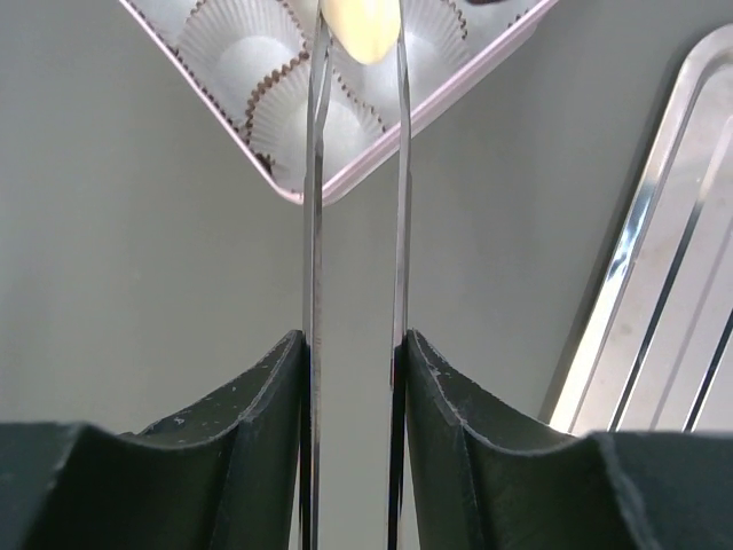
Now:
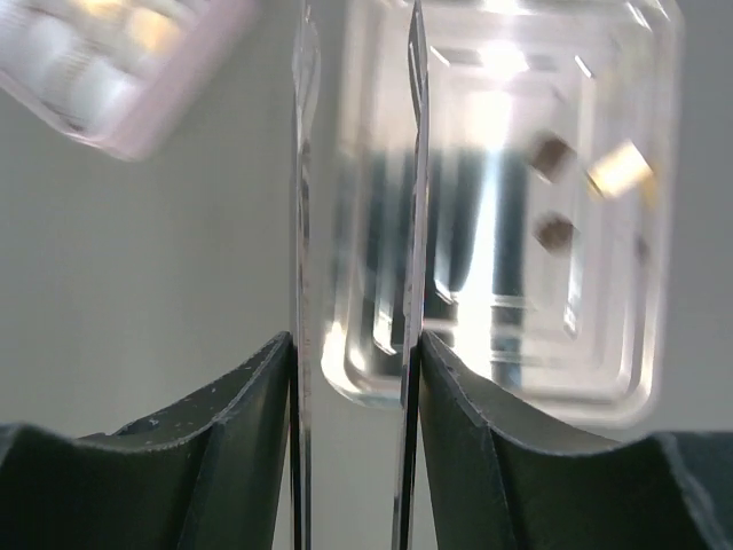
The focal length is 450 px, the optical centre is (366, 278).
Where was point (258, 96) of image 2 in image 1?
[513, 165]
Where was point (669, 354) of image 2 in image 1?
out of view
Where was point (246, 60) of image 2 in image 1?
[510, 109]
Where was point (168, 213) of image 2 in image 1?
[356, 292]
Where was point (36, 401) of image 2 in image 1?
hidden
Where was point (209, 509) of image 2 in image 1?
on the gripper
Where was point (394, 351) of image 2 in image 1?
hidden
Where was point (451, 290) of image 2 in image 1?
hidden
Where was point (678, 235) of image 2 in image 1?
out of view
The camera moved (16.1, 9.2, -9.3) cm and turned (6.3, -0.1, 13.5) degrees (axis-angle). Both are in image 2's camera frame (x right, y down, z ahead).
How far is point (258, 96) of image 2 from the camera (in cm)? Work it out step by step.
Match in image 1: (513, 165)
Lens distortion: small
With the camera's turn undone = (513, 165) rotated by (-6.3, 0.1, -13.5) degrees = (486, 186)
Disparity in x = 486 − 258 = 228 px
Pixels from centre = 486 − 366 = 120 px
Depth = (focal length × move right − pixels from centre × move ahead) / disparity = (450 × 16.1 − 120 × (-9.3)) / 228 = (7245 − (-1116)) / 228 = 8361 / 228 = 36.7 cm
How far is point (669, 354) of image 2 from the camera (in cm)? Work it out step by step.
Match in image 1: out of view, so can't triangulate
Depth ≈ 35.6 cm
